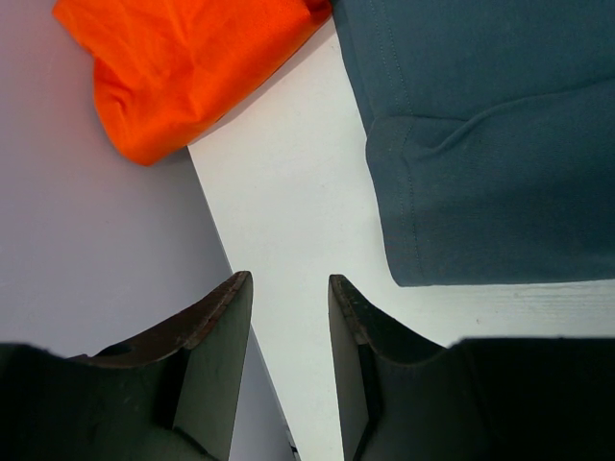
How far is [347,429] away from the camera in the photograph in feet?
0.28

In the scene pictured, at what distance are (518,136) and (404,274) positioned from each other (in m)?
0.09

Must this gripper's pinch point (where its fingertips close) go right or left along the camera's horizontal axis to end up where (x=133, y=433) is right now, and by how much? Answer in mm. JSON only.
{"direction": "left", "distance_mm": 20}

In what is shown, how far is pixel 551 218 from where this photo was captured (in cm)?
15.9

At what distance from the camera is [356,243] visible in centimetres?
25.5

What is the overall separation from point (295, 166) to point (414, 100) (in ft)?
0.33

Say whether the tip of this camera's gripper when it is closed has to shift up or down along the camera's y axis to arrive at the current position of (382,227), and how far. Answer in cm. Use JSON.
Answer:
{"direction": "up", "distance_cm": 2.2}

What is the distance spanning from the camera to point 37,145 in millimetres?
320

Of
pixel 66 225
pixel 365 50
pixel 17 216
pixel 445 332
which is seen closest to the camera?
pixel 365 50

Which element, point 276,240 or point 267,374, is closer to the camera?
point 276,240

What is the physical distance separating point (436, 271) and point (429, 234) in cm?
2.0

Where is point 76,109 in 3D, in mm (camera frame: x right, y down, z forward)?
(-210, -117, 344)

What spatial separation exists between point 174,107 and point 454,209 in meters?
0.21

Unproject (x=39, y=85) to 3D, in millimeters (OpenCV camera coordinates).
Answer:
(-232, -132, 326)

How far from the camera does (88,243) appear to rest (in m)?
0.34

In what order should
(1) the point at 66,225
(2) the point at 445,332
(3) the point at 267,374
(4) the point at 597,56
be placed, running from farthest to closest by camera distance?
(3) the point at 267,374
(1) the point at 66,225
(2) the point at 445,332
(4) the point at 597,56

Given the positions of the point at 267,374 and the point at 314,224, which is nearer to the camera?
the point at 314,224

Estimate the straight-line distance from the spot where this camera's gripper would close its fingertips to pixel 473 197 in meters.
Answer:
0.10

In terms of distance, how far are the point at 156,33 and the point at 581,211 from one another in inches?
12.04

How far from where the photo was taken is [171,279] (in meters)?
0.39

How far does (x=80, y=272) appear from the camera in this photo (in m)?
0.33

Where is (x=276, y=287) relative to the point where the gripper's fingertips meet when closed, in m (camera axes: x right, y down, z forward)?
(-0.018, 0.028, 0.179)

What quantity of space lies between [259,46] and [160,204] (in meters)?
0.23

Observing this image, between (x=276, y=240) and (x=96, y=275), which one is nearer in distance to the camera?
(x=276, y=240)

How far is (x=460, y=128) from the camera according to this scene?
0.18m

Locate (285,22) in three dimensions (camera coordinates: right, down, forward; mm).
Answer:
(-9, -113, 197)

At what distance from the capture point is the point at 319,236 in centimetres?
27.5
